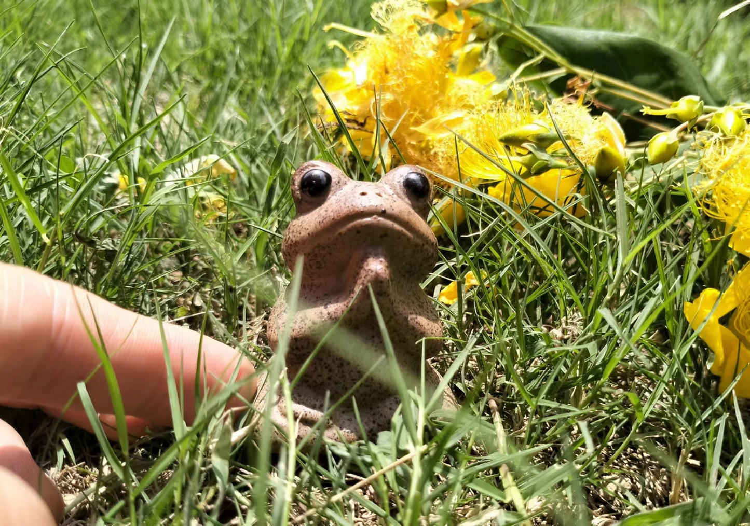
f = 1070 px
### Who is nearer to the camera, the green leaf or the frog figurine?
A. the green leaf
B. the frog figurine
B

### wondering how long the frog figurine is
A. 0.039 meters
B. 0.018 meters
A

